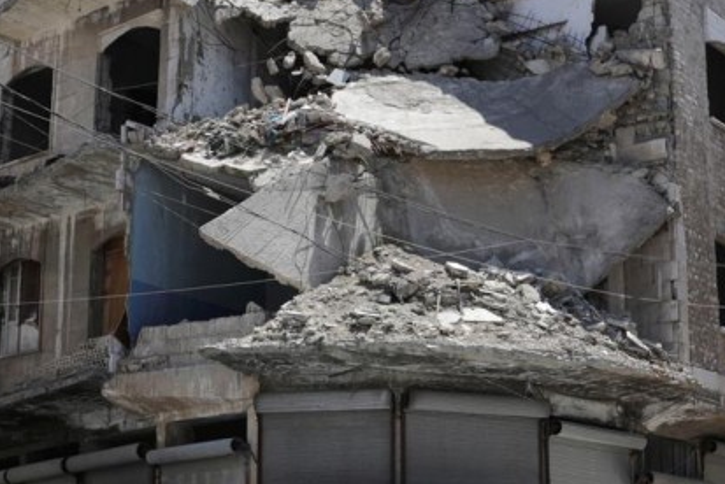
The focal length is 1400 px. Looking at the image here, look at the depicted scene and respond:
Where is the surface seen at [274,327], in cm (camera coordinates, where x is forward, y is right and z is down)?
(1715, -107, 104)

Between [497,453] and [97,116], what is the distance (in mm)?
8658

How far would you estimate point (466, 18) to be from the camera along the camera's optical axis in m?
21.8

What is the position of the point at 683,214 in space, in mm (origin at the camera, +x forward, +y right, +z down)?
(19420, 4461, -377)

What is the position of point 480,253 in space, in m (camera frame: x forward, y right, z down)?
(19.63, 1.65, 0.16)

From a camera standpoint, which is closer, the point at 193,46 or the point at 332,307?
the point at 332,307

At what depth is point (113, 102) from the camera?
2226 centimetres

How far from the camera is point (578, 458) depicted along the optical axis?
18.3m

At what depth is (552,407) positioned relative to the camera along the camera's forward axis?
59.1 feet

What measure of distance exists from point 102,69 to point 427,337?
27.1 feet

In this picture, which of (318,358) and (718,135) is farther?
(718,135)

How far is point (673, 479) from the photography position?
20.0 m

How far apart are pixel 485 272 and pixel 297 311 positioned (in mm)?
2828

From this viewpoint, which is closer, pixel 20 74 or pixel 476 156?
pixel 476 156

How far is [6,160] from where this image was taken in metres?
23.2

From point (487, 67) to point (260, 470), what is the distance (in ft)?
25.7

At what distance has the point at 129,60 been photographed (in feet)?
75.2

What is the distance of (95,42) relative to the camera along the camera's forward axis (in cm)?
2234

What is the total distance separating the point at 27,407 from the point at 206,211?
3.84 meters

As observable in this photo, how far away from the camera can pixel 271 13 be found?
21739mm

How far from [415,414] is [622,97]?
19.1 feet
